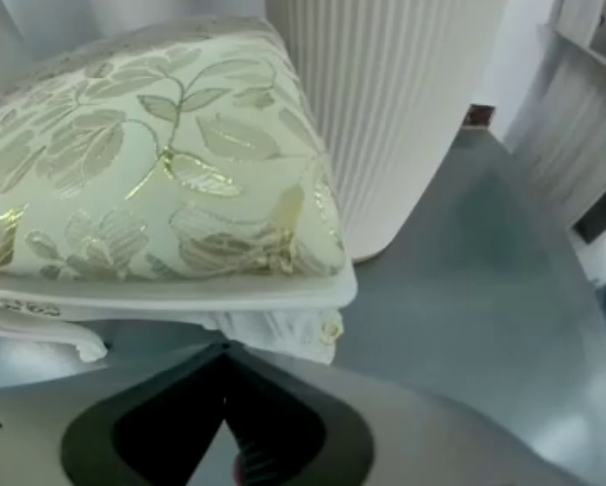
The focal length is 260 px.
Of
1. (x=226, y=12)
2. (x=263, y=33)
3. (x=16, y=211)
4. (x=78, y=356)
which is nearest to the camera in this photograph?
(x=16, y=211)

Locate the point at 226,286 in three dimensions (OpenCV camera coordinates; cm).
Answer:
(-2.2, 1.3, 7.2)

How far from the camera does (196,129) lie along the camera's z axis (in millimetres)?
74

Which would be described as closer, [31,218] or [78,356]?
[31,218]

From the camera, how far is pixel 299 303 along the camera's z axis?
0.279 feet

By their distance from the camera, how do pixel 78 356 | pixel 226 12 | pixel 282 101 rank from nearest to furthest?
pixel 282 101 → pixel 78 356 → pixel 226 12

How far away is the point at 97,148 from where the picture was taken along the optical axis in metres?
0.06

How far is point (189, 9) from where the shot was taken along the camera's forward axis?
1.428ft

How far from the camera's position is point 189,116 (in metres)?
0.08

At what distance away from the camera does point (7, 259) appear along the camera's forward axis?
1.92 inches

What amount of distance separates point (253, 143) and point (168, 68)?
2.67 inches

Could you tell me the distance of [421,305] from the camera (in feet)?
1.59

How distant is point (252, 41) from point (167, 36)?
0.205 feet

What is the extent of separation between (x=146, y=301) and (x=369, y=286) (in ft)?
1.50

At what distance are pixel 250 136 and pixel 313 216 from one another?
3.2 cm

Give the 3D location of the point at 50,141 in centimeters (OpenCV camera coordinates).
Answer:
(-9.5, -3.9, 6.3)

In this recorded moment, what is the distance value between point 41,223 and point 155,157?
4.4cm

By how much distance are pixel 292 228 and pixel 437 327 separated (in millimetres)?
492

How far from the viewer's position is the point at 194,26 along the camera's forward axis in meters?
0.13

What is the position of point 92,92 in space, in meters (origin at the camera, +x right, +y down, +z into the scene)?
(-0.094, -0.072, 0.081)

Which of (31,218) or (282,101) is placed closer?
(31,218)

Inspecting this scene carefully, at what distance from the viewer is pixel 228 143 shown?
0.243 ft

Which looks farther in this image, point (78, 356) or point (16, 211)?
point (78, 356)
